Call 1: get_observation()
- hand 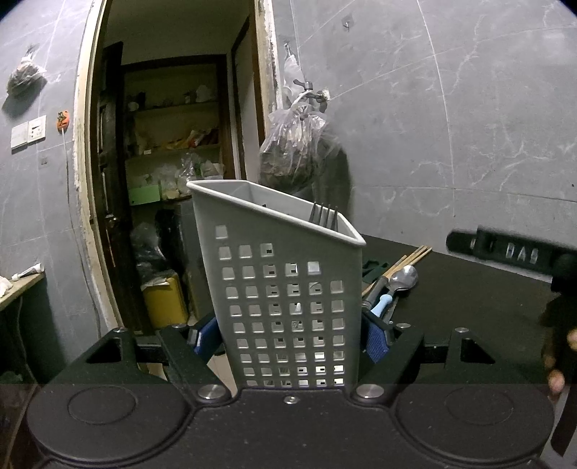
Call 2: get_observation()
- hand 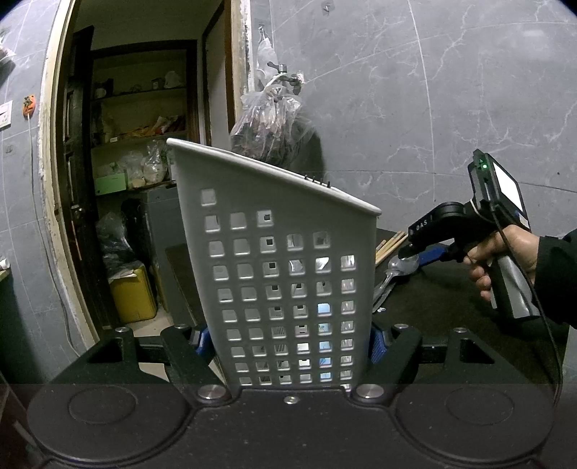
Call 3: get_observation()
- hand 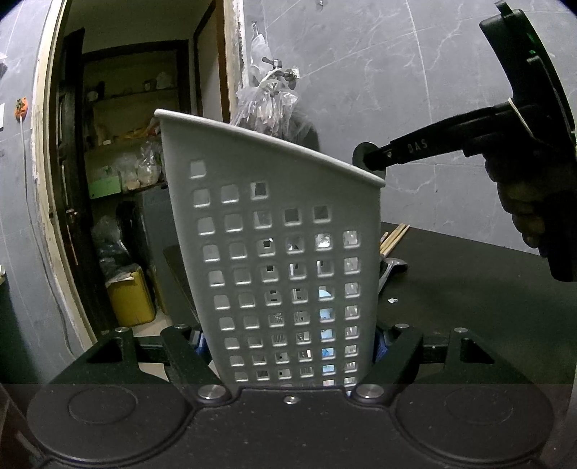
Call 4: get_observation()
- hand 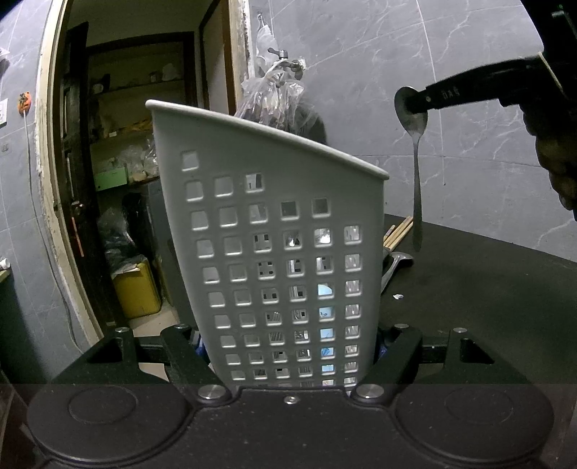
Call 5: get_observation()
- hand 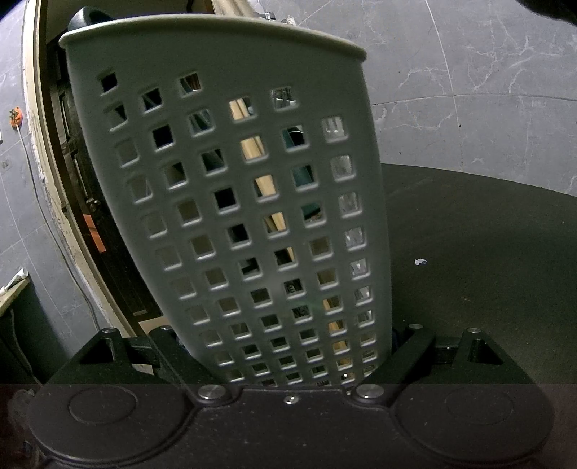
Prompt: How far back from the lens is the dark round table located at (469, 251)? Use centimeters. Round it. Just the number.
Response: 20

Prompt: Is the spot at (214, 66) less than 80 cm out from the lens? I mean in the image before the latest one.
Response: no

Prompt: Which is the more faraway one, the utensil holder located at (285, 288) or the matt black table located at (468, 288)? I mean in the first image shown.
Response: matt black table

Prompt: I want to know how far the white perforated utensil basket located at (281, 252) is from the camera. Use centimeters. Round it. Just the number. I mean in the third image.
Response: 9

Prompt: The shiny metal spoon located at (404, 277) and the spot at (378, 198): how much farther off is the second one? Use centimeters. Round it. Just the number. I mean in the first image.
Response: 32

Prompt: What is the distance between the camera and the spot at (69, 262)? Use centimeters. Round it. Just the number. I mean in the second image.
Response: 67

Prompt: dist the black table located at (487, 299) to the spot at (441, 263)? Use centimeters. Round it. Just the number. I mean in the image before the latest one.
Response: 11

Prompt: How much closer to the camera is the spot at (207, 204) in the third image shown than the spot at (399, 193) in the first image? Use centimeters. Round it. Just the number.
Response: 55

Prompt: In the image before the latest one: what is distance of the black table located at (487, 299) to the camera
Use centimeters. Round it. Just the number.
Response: 23

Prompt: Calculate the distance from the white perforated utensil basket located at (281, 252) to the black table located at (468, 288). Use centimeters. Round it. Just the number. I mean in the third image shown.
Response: 29

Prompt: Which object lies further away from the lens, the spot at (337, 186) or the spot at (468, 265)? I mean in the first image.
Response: spot at (337, 186)

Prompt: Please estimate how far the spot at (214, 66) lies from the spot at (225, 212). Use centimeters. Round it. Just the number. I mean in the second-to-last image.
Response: 189

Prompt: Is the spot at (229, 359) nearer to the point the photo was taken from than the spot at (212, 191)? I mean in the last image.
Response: no

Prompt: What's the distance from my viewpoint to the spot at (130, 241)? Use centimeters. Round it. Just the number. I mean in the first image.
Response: 149

